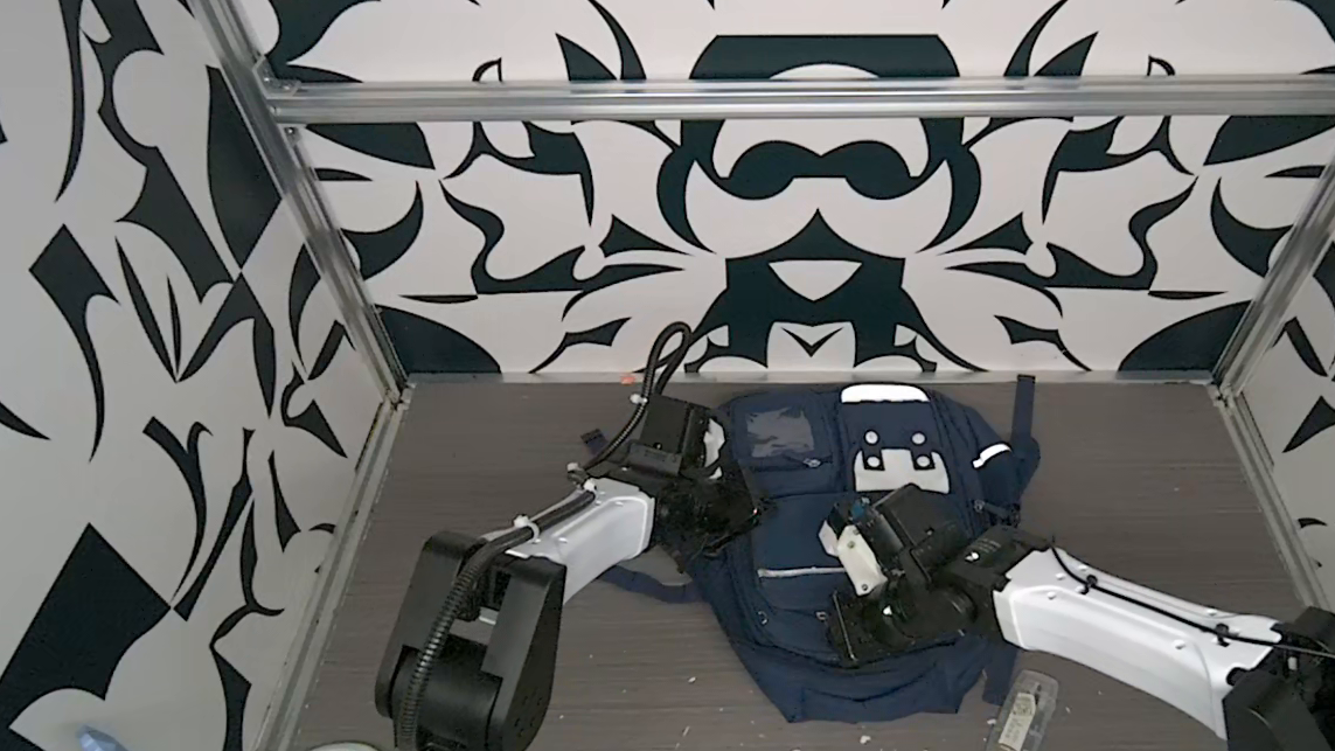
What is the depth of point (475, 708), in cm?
53.6
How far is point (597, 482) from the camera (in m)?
0.727
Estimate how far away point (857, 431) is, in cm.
107.7
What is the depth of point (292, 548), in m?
1.024
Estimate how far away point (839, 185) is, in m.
1.066
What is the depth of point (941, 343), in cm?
125.8
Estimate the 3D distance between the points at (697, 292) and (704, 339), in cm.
9.1
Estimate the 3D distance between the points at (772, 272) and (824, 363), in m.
0.165
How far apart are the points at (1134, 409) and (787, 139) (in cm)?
61.8
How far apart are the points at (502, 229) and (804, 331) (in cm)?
41.7
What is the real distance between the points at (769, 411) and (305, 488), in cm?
55.1
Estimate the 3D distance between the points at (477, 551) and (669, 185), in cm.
62.5
